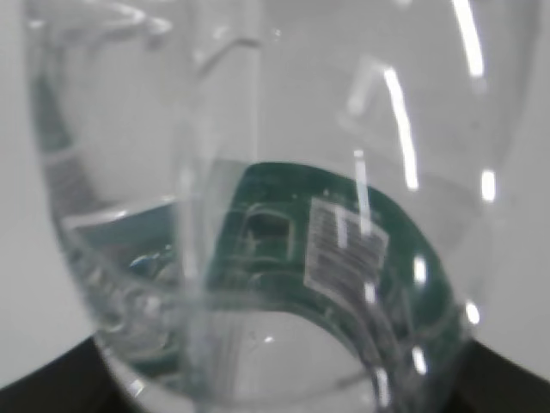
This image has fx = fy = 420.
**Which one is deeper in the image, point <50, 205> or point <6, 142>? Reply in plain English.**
Of the pair point <6, 142> and point <50, 205>, the one farther out is point <50, 205>.

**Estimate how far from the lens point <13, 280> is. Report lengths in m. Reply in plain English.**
The estimated depth of point <13, 280> from the camera is 0.312 m.

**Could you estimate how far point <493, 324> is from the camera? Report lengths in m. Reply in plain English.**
In camera coordinates, point <493, 324> has a depth of 0.302 m.

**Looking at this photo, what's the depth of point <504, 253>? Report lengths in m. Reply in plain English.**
Point <504, 253> is at a depth of 0.307 m.

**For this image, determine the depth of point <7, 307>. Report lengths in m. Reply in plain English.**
Looking through the camera, point <7, 307> is about 0.306 m away.

